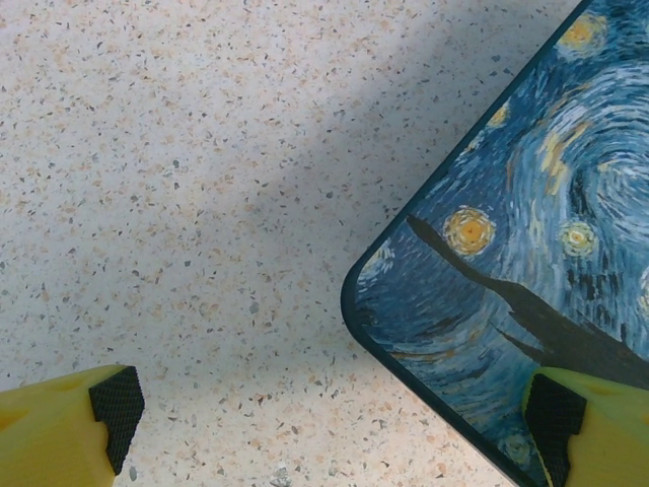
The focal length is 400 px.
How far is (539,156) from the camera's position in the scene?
0.104 meters

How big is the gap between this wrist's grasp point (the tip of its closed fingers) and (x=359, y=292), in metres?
0.024

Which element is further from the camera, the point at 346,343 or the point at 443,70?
the point at 443,70

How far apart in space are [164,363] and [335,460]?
85 mm

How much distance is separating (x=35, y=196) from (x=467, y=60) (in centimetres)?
23.2

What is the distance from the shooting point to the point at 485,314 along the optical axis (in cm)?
9.8

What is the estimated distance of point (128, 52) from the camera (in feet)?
0.716

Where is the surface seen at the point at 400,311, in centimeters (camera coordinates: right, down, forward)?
(1.9, 1.7, 10.0)

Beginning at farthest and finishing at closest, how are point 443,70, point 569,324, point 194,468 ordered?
point 443,70 → point 194,468 → point 569,324

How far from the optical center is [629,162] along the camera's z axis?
102mm

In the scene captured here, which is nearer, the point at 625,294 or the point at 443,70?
the point at 625,294

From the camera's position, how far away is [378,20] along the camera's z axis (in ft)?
0.687

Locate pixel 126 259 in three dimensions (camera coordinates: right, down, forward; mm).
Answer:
(-95, 8, 189)

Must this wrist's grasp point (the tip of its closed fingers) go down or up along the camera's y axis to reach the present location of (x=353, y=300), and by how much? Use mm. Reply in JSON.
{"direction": "up", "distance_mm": 19}

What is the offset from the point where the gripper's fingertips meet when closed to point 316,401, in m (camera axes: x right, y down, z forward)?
(-0.004, 0.033, 0.074)

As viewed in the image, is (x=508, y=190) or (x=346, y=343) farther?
(x=346, y=343)

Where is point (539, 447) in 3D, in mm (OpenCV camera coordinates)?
(49, 46, 88)

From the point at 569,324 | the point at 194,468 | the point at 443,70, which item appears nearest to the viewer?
the point at 569,324

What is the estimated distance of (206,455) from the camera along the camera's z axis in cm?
16.5

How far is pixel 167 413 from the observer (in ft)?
0.560

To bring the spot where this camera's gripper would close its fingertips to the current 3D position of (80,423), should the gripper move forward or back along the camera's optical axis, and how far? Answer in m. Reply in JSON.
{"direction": "back", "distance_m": 0.019}

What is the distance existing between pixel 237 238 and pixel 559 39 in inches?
5.65

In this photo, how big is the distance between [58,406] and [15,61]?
240 mm

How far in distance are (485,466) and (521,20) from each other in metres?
0.212

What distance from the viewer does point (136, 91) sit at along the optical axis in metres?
0.212

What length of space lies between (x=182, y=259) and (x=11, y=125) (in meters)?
0.129

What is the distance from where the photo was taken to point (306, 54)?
0.682 ft
